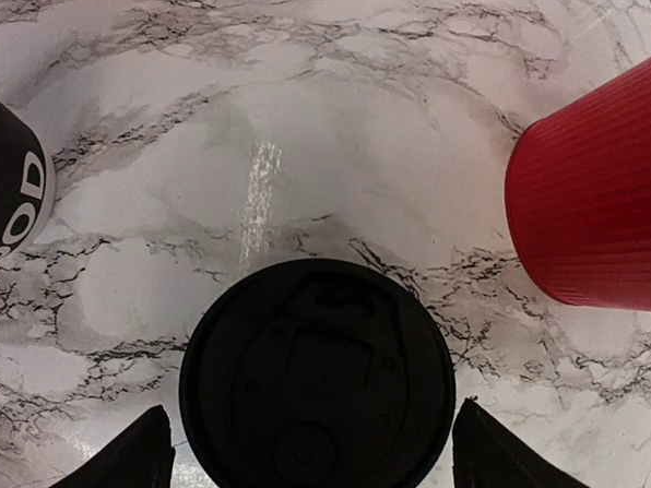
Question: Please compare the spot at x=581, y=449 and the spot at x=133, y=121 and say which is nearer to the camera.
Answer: the spot at x=133, y=121

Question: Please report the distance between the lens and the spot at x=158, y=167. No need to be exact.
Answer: 0.15 meters

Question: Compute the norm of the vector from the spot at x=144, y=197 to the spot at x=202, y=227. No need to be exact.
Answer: 0.03 meters

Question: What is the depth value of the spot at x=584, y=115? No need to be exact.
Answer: 0.12 meters

